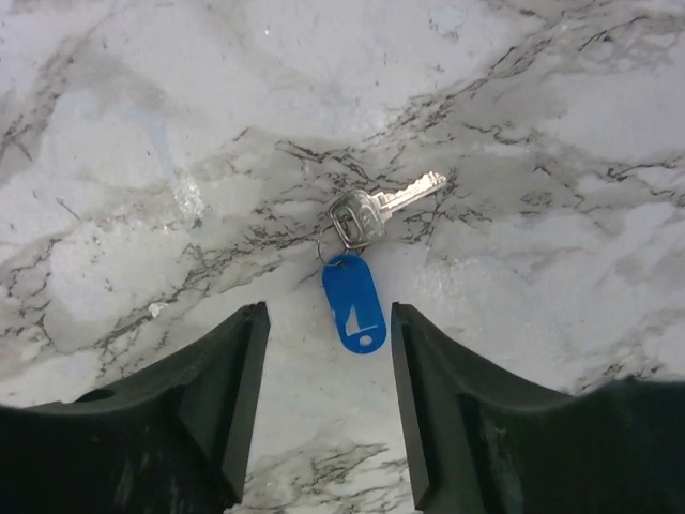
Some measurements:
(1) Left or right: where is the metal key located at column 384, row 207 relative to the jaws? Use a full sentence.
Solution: To bring the tool in line with the metal key located at column 384, row 207, nudge it right.
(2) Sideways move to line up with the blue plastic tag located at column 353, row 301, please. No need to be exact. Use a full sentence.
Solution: The off-center distance of the blue plastic tag located at column 353, row 301 from the gripper centerline is 9 mm right.
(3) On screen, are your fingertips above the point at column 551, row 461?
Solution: Yes.
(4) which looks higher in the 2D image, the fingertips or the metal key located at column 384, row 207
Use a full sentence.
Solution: In the 2D image, the metal key located at column 384, row 207 appears higher than the fingertips.
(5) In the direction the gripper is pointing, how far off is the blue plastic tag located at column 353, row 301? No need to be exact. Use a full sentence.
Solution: Counting only the direction the gripper points, the blue plastic tag located at column 353, row 301 is ahead of the jaw tips by 24 mm.
